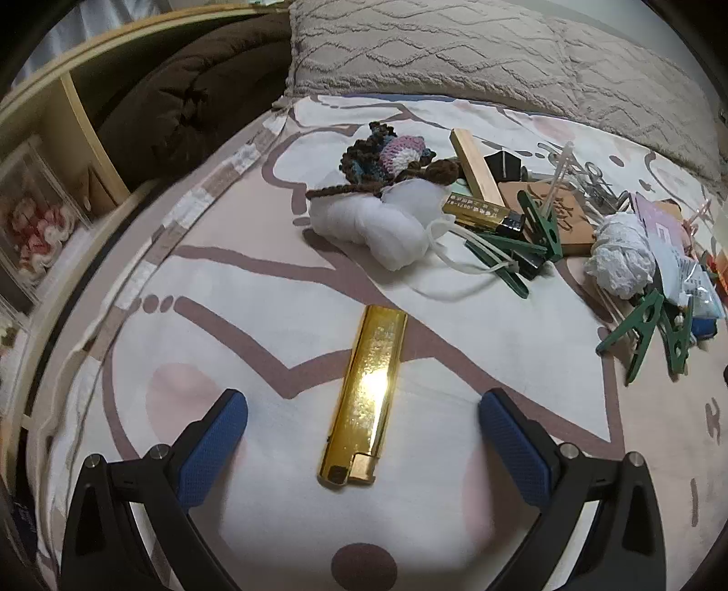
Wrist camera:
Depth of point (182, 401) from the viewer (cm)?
10.6 cm
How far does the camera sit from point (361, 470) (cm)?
8.8 cm
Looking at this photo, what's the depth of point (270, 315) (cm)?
13.2 cm
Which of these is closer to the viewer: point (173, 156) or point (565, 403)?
point (565, 403)
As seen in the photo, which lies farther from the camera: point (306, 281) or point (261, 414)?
point (306, 281)
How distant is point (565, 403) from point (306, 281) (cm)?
14.3 cm
